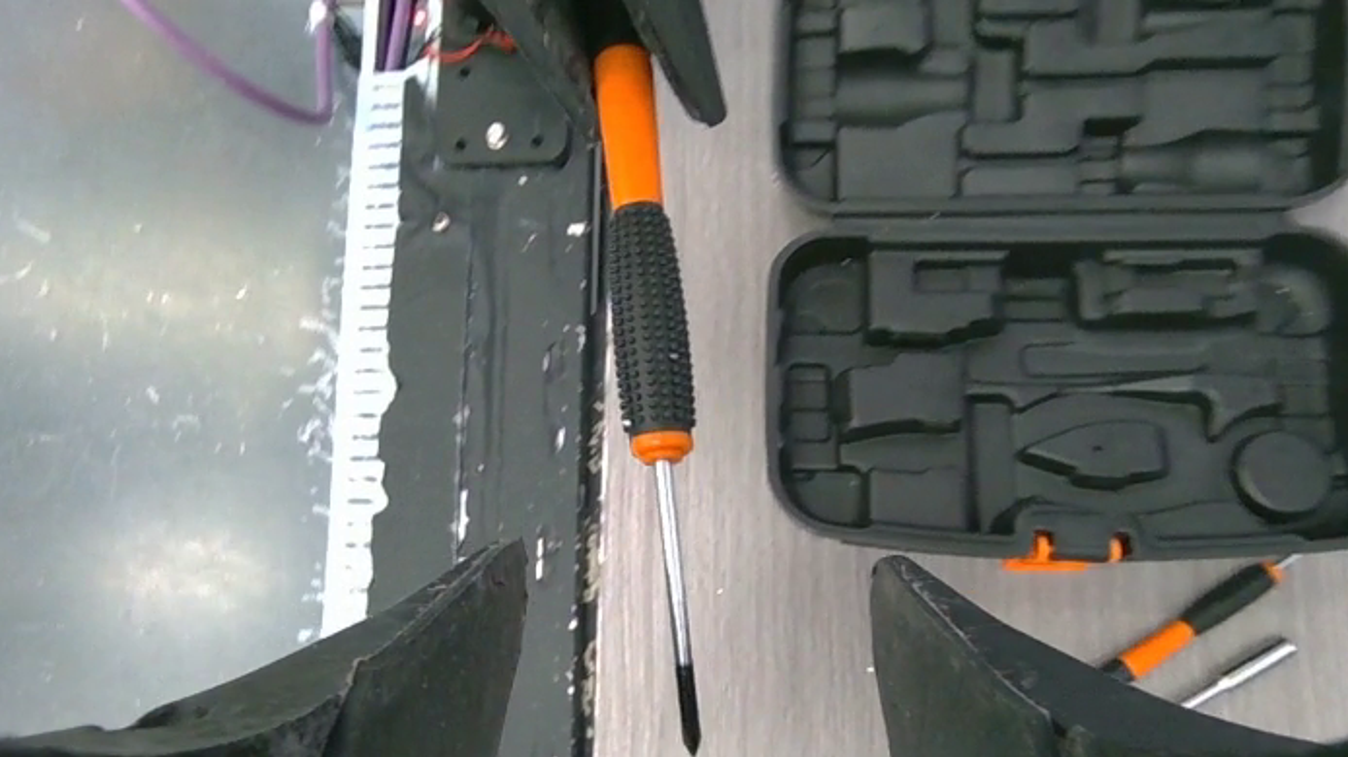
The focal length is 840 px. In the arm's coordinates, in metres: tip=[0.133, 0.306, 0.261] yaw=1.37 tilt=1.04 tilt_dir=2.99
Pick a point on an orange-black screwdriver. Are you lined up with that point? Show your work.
Orange-black screwdriver: pixel (641, 253)
Spot straight below the gripper: (749, 585)
Error right in the image: about -0.008 m
Error up in the image: about 0.053 m
Image right, in the arm's axes = (cos(yaw), sin(yaw)) = (cos(1.37), sin(1.37)) = (0.199, 0.980)
Image up, in the arm's axes = (-sin(yaw), cos(yaw)) = (-0.980, 0.199)
Move = error right * image right + error up * image up = -0.008 * (0.199, 0.980) + 0.053 * (-0.980, 0.199) = (-0.054, 0.003) m
New position = tip + move = (0.133, 0.306) + (-0.054, 0.003) = (0.079, 0.309) m
Length of the move = sqrt((-0.054)^2 + 0.003^2) = 0.054 m
Lined up (within 0.02 m)? 0.054 >= 0.02, so no
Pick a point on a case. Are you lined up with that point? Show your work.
Case: pixel (1080, 379)
Spot straight below the gripper: (749, 585)
Error right in the image: about 0.149 m
Error up in the image: about 0.091 m
Image right, in the arm's axes = (cos(yaw), sin(yaw)) = (cos(1.37), sin(1.37)) = (0.199, 0.980)
Image up, in the arm's axes = (-sin(yaw), cos(yaw)) = (-0.980, 0.199)
Move = error right * image right + error up * image up = 0.149 * (0.199, 0.980) + 0.091 * (-0.980, 0.199) = (-0.060, 0.164) m
New position = tip + move = (0.133, 0.306) + (-0.060, 0.164) = (0.073, 0.470) m
Length of the move = sqrt((-0.060)^2 + 0.164^2) = 0.175 m
Lined up (within 0.02 m)? 0.175 >= 0.02, so no
